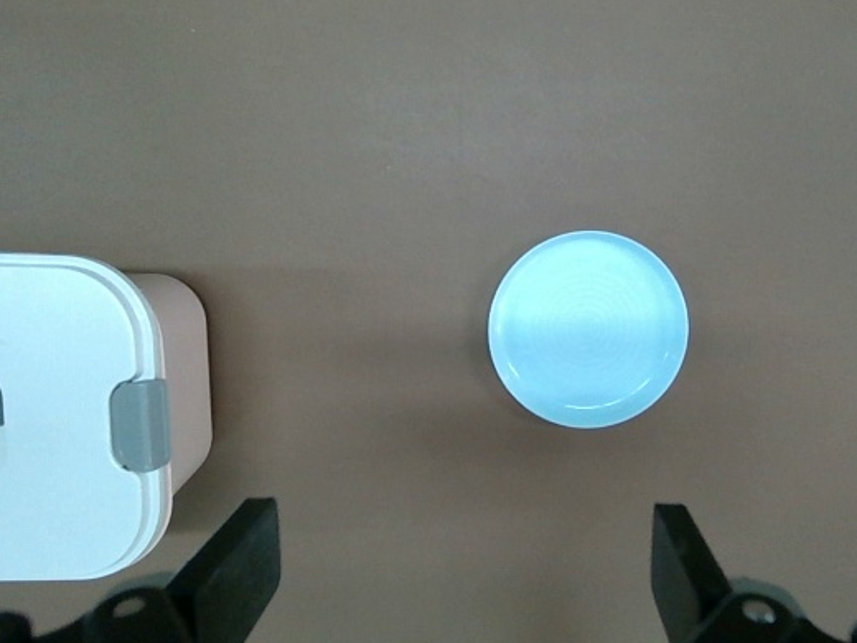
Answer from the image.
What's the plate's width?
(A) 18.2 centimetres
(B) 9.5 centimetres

A

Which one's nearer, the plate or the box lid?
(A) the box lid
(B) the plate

A

